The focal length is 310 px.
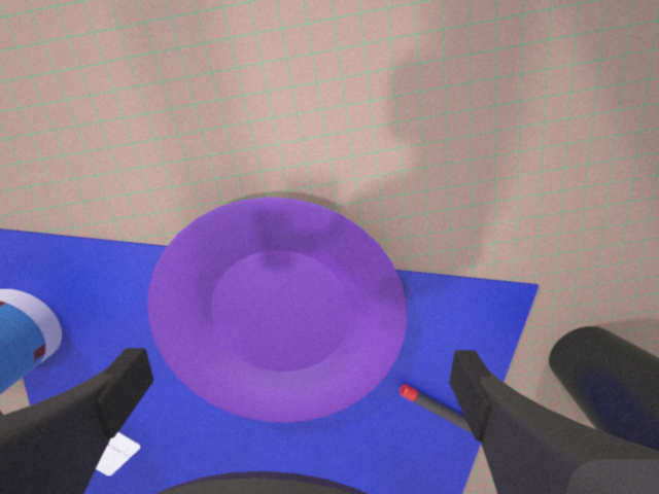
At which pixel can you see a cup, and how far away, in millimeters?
(611, 383), 204 millimeters

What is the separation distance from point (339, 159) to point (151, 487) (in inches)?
14.05

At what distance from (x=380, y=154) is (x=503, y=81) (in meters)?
0.086

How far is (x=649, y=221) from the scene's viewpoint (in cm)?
22.4

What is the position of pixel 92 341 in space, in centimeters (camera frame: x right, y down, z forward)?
(-18.9, 7.5, 24.9)

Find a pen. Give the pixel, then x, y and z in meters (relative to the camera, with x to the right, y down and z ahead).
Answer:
(435, 407), at (0.089, 0.135, 0.263)

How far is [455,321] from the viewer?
246 mm

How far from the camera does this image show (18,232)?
22.0 centimetres

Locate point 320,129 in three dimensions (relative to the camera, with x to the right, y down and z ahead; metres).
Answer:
(-0.006, -0.076, 0.202)

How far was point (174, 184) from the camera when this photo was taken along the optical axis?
213mm

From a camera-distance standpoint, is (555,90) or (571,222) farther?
(571,222)

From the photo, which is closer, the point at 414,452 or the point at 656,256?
the point at 656,256

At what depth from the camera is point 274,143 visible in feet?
0.671

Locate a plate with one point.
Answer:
[277,310]

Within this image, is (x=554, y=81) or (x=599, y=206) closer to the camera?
(x=554, y=81)

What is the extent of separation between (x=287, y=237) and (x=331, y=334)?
8.7cm

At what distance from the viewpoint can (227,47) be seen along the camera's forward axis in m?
0.187

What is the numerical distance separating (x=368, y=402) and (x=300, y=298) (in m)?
0.118

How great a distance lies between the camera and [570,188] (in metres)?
0.216

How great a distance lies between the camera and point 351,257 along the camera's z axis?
21.6 cm
